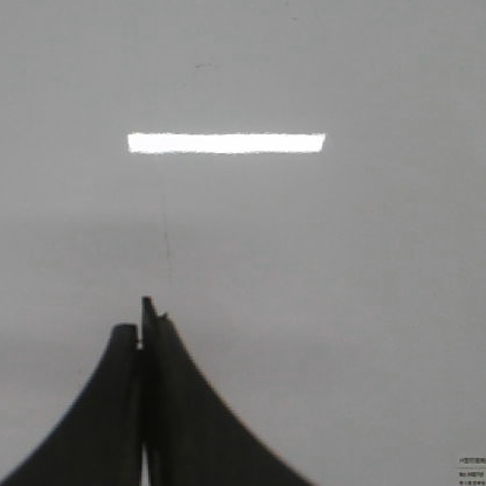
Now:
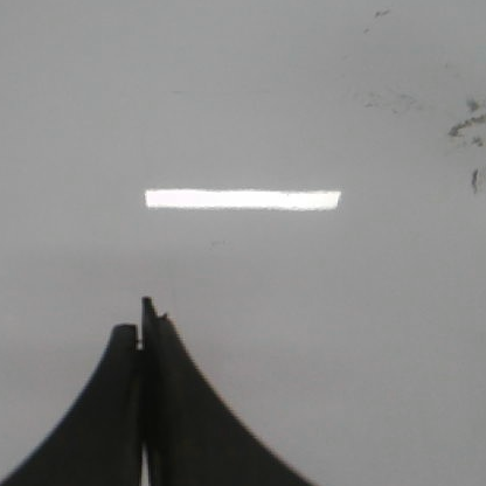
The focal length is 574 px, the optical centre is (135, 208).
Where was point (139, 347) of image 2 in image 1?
on the gripper
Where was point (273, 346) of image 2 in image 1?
[267, 185]
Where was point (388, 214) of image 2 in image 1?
[405, 23]
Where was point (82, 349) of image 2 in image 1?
[43, 197]
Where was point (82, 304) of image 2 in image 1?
[42, 143]
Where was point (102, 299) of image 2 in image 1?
[66, 137]
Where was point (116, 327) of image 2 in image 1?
on the gripper
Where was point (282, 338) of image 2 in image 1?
[276, 175]
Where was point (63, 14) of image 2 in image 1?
out of view
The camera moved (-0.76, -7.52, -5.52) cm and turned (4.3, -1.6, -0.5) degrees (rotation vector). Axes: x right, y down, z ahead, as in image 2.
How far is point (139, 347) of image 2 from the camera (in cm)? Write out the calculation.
Match in image 1: it moves with the camera, so can't triangulate
Depth by eye ≈ 10.2 cm
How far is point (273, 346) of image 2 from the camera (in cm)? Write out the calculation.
Match in image 1: (267, 185)
Lens distortion: small
With the camera's turn undone = (267, 185) rotated by (-4.3, 1.6, 0.5) degrees = (284, 229)
Disparity in y = 229 − 346 = -117 px
Pixels from centre = 229 − 208 = 21 px
Depth = (focal length × move down − pixels from centre × move ahead) ÷ disparity = (574 × (-7.52) − 21 × (-5.52)) ÷ (-117) = (-4316.48 − (-115.92)) ÷ (-117) = -4200.56 ÷ (-117) = 35.9 cm
